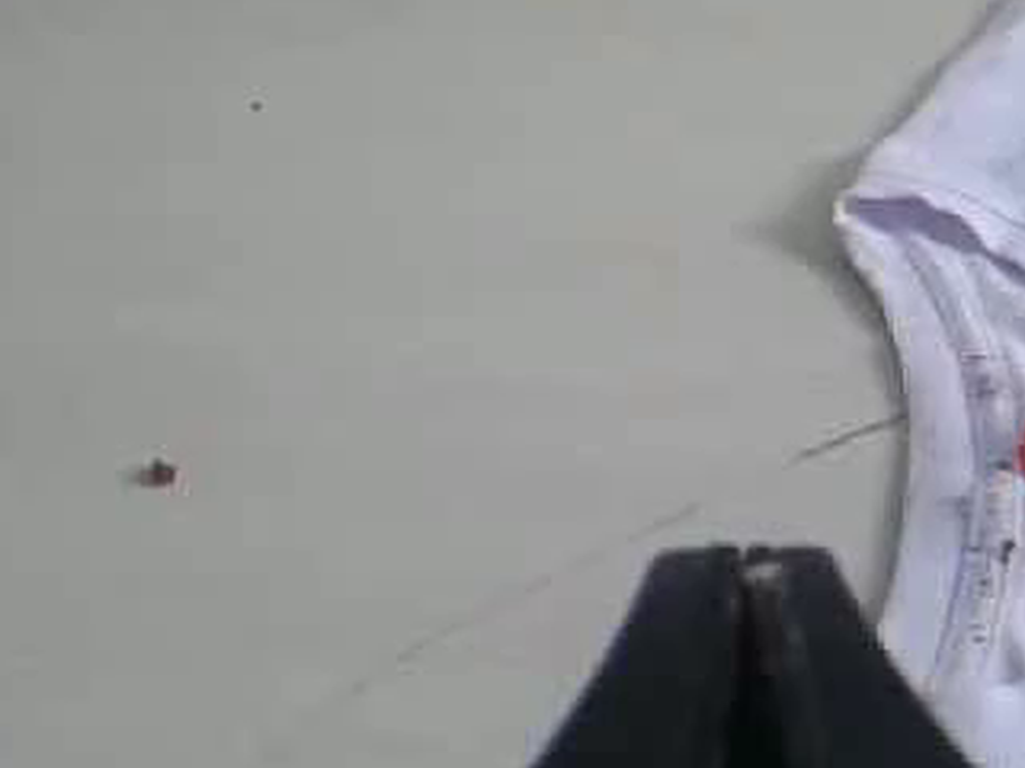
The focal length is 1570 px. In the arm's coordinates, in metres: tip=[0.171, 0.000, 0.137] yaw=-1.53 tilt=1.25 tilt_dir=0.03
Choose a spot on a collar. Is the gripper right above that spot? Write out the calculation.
Collar: pixel (988, 478)
Where the gripper would land: below the image
Gap right in the image ≈ 0.063 m
Gap up in the image ≈ 0.182 m
Image right, in the arm's axes = (cos(yaw), sin(yaw)) = (cos(-1.53), sin(-1.53)) = (0.041, -0.999)
Image up, in the arm's axes = (-sin(yaw), cos(yaw)) = (0.999, 0.041)
Move = gap right × image right + gap up × image up = 0.063 × (0.041, -0.999) + 0.182 × (0.999, 0.041) = (0.184, -0.055) m
New position = tip + move = (0.171, 0.000) + (0.184, -0.055) = (0.355, -0.055) m
Distance to move = √(0.184² + (-0.055)²) = 0.192 m
Lined up (within 0.02 m)? 0.192 ≥ 0.02, so no
